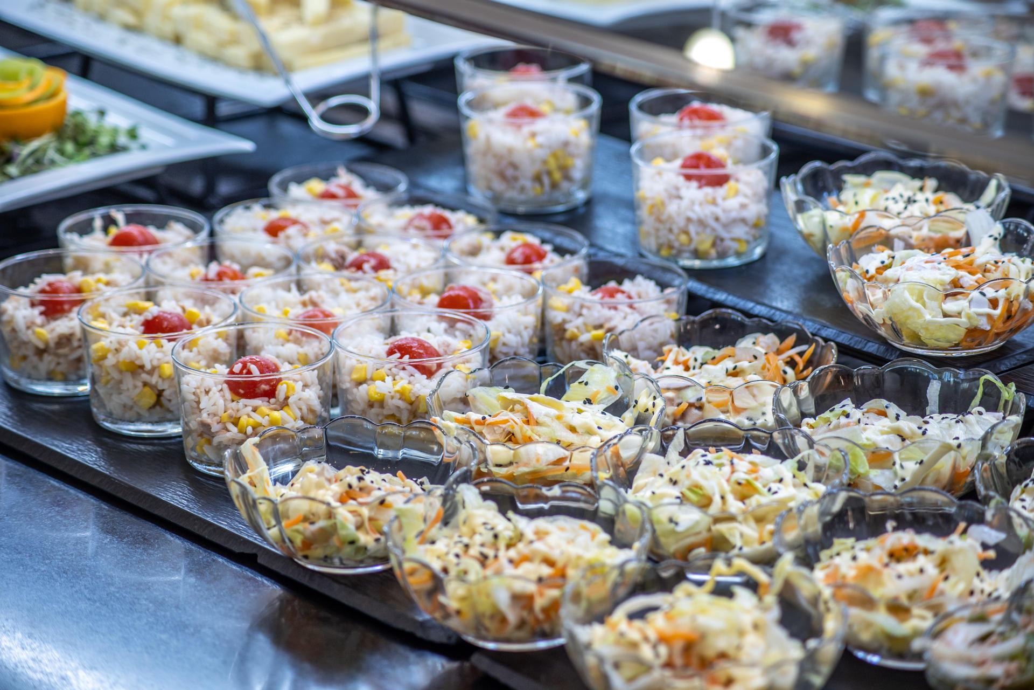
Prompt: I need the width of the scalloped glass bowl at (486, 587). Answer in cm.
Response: about 10.5cm

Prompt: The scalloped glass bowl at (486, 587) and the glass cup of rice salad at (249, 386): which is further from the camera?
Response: the glass cup of rice salad

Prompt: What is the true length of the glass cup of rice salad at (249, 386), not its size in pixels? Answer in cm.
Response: about 8.6cm

